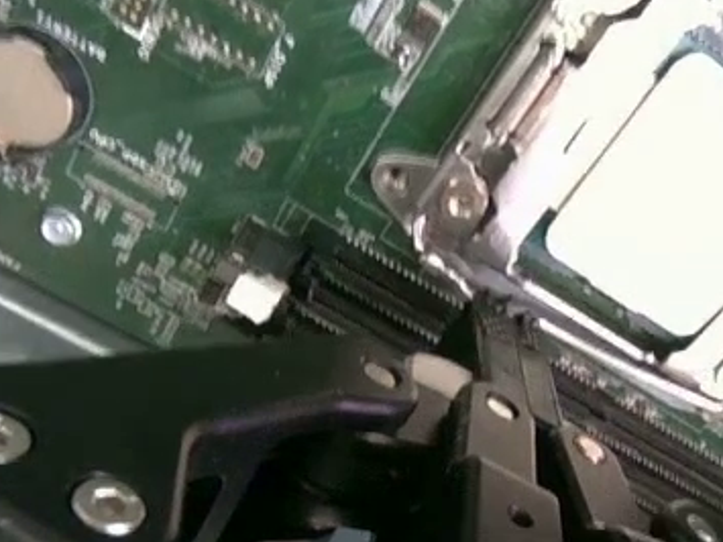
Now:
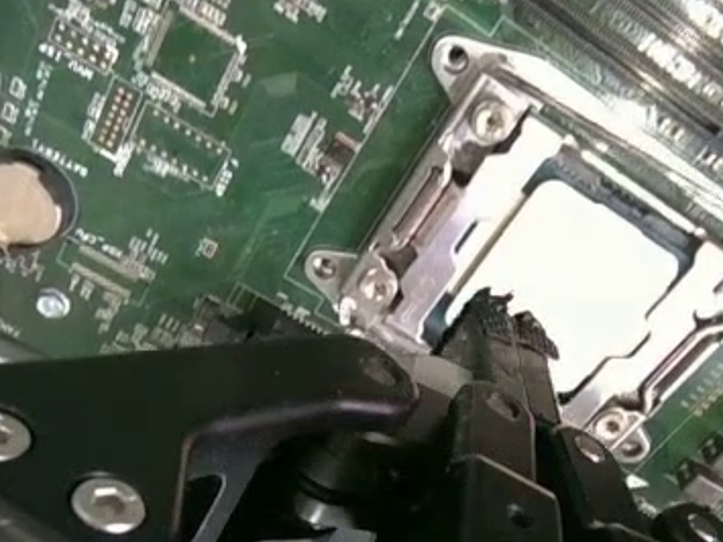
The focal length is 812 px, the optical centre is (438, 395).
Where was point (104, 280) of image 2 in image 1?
[124, 197]
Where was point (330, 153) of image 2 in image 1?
[410, 28]
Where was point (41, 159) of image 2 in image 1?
[49, 38]
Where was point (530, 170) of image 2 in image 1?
[664, 46]
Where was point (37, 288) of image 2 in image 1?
[42, 207]
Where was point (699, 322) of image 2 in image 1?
out of view
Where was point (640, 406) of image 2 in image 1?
out of view
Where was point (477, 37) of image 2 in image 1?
out of view
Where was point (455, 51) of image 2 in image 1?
out of view
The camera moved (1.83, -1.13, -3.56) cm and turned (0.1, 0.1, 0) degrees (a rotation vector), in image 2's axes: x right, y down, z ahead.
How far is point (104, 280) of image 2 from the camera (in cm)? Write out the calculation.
Same point in image 1: (124, 197)
Lens distortion: small
Corrected for the turn = (124, 197) rotated by (-0.1, -0.1, 0) degrees = (123, 198)
Shift in y = 198 - 280 = -82 px
Pixels from centre = 198 - 395 = -197 px
Depth = (focal length * move down - pixels from centre * move ahead) / shift = (812 * (-1.13) - (-197) * (-3.56)) / (-82) = (-917.56 - 701.32) / (-82) = -1618.88 / (-82) = 19.7 cm
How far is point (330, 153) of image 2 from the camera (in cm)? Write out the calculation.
Same point in image 1: (410, 28)
Lens distortion: small
Corrected for the turn = (410, 28) rotated by (-0.1, -0.1, 0) degrees = (409, 30)
Shift in y = 30 - 153 = -123 px
Pixels from centre = 30 - 395 = -365 px
Depth = (focal length * move down - pixels from centre * move ahead) / shift = (812 * (-1.13) - (-365) * (-3.56)) / (-123) = (-917.56 - 1299.4) / (-123) = -2216.96 / (-123) = 18.0 cm
